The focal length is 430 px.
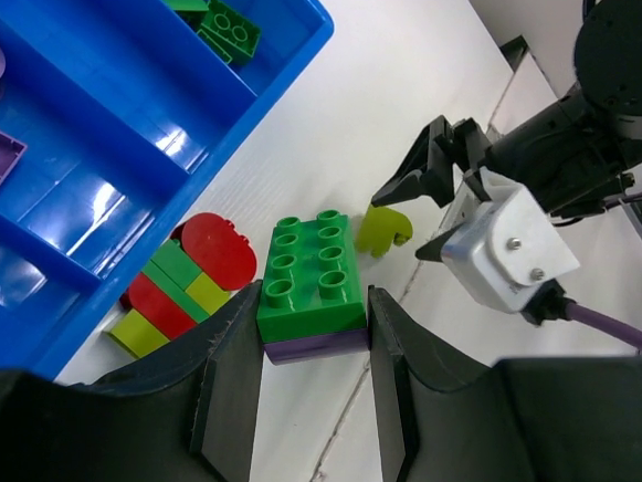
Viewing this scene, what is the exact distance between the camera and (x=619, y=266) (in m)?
0.757

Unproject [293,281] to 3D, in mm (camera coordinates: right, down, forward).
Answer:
(-9, 13, 137)

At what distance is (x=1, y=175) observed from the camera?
0.253m

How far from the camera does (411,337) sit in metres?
0.095

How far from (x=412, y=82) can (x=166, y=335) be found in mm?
400

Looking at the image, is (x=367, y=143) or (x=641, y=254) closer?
(x=367, y=143)

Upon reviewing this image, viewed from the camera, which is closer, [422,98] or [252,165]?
[252,165]

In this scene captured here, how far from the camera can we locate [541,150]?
0.246 m

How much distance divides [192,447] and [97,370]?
9.97 inches

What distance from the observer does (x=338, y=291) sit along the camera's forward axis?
0.414 feet

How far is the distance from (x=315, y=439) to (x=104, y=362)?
0.181 metres

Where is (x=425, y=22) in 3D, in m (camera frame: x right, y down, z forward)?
(0.135, -0.280, 0.546)

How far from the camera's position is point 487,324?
51.4 cm

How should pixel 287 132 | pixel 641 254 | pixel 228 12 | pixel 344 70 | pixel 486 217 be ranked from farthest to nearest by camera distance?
pixel 641 254 > pixel 344 70 > pixel 287 132 > pixel 228 12 > pixel 486 217

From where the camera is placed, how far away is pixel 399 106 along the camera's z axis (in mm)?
492

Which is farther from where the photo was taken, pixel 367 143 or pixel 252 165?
pixel 367 143

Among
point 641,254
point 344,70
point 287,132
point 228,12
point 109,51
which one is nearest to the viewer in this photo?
point 109,51

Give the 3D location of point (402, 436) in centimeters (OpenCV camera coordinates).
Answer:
(1.3, 3.1, 6.8)

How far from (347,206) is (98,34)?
9.65 inches

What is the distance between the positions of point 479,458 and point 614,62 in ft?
0.638

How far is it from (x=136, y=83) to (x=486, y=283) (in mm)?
284

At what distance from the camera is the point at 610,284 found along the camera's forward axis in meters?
0.725

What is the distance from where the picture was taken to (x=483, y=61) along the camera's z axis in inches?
24.02
